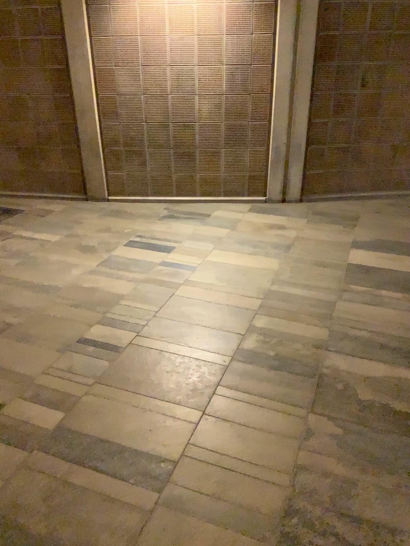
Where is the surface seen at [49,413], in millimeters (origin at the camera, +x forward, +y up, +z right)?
(2121, -686, -724)

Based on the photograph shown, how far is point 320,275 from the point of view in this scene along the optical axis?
3338 mm

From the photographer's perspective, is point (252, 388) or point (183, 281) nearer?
point (252, 388)

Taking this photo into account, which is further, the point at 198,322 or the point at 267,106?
the point at 267,106

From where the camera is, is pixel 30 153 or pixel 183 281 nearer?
pixel 183 281

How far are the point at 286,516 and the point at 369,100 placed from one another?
3972mm

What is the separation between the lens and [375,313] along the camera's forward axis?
2.86 m

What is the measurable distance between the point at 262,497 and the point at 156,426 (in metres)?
0.57

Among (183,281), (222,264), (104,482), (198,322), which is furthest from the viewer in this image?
(222,264)

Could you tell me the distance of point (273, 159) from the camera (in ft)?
15.0

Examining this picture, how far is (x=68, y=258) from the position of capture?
3.64 metres

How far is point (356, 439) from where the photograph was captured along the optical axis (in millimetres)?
1959

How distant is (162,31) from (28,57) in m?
1.32

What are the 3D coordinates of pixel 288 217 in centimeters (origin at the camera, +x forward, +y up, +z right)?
(440, 48, 82)

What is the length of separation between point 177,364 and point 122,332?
458 millimetres

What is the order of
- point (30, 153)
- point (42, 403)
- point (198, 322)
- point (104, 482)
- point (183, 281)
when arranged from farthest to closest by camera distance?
point (30, 153), point (183, 281), point (198, 322), point (42, 403), point (104, 482)

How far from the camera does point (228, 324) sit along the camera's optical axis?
110 inches

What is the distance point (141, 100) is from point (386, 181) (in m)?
2.67

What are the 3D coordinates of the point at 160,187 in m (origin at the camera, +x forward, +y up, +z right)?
(4.82, 0.84, -0.47)

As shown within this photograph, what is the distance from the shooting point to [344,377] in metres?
2.33

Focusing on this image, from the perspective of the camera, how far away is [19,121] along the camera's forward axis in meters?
4.60

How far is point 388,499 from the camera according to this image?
1714mm

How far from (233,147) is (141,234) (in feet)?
4.45
